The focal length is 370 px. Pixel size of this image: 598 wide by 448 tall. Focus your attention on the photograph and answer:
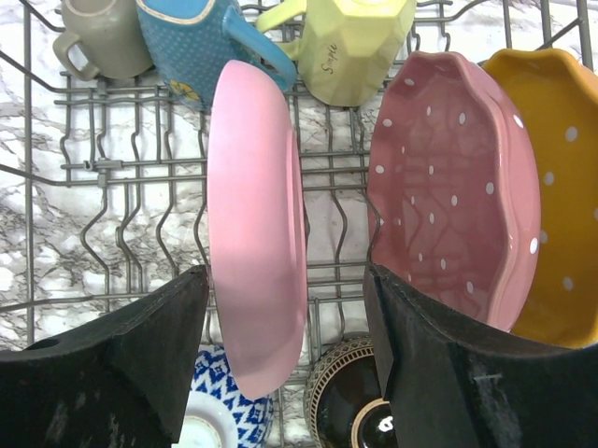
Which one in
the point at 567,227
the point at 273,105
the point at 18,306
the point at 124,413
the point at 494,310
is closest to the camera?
the point at 124,413

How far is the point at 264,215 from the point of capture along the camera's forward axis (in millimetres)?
146

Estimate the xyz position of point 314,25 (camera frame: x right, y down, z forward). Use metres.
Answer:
(0.009, -0.138, 0.249)

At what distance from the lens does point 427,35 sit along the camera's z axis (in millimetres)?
350

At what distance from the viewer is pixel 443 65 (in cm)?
19.7

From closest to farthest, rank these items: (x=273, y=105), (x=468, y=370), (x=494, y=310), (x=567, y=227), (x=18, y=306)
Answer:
(x=468, y=370), (x=494, y=310), (x=273, y=105), (x=567, y=227), (x=18, y=306)

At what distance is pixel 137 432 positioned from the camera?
8.7 centimetres

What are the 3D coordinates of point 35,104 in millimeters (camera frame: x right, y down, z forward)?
(-243, -112, 331)

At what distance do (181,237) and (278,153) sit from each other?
0.642 feet

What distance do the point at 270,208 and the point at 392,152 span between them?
18.3cm

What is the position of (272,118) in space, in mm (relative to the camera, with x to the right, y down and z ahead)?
(-14, -50, 169)

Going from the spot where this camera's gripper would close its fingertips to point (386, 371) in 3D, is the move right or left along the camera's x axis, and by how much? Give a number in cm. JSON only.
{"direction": "right", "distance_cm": 3.4}

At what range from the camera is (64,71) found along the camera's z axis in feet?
1.065

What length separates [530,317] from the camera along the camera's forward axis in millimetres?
214

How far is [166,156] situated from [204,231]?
7.7cm

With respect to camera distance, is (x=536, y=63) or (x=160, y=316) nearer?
(x=160, y=316)

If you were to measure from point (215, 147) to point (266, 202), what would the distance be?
29 millimetres

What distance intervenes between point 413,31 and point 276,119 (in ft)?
0.819

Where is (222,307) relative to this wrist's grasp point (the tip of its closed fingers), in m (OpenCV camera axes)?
(-0.025, 0.012, -0.007)

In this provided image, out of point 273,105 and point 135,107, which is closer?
point 273,105

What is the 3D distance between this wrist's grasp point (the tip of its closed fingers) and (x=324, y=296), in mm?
189

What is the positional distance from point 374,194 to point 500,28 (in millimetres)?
212

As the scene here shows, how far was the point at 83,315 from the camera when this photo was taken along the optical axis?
1.057 ft

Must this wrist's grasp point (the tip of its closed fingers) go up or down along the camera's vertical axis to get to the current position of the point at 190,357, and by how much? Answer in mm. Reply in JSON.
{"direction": "down", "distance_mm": 26}

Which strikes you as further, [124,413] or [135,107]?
[135,107]

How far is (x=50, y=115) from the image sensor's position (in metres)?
0.330

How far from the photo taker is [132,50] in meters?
0.293
